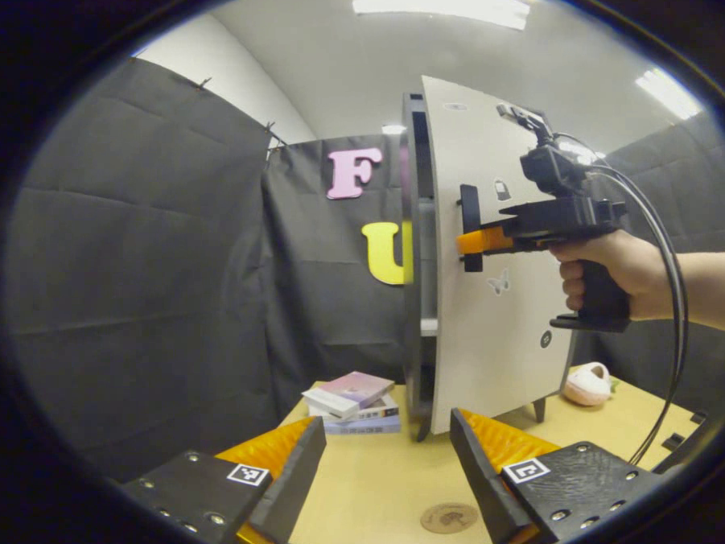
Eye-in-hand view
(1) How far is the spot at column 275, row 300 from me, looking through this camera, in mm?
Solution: 1152
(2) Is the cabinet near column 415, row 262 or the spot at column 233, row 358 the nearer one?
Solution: cabinet near column 415, row 262
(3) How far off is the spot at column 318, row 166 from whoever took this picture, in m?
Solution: 1.303
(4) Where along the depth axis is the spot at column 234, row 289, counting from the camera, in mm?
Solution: 1003
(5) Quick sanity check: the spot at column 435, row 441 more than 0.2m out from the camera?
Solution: yes
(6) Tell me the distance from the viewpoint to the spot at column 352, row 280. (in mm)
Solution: 1153
